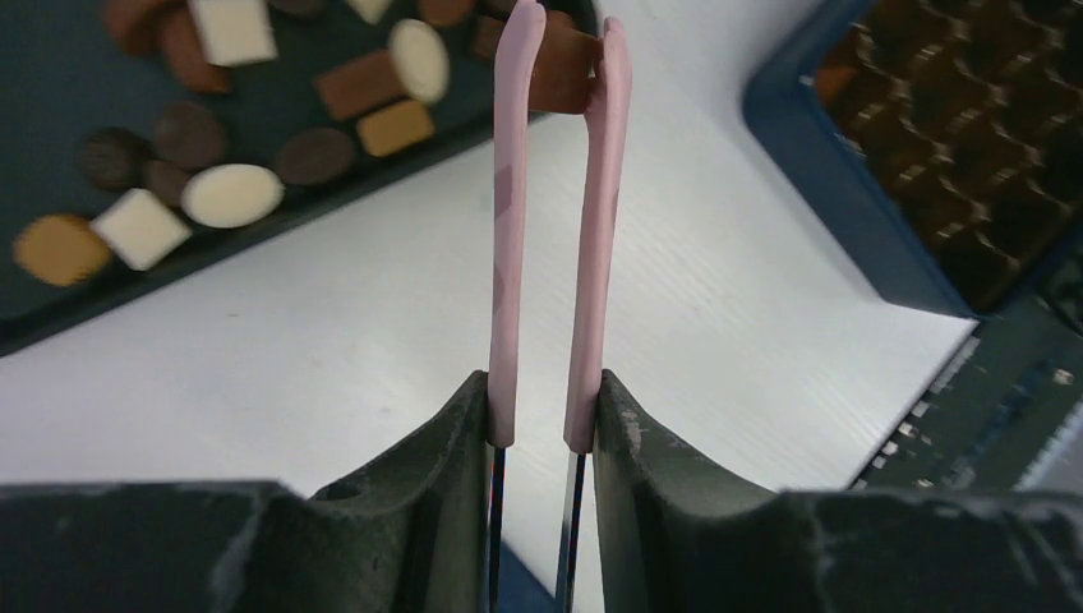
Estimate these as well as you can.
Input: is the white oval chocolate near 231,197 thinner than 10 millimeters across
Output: nope
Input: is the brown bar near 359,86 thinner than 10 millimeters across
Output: nope
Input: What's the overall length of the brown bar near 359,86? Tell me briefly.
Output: 36 millimeters or so.
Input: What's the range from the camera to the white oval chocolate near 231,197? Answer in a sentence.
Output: It's about 249 millimeters away.
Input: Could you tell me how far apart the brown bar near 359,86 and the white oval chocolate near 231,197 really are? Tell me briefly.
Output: ~77 millimeters
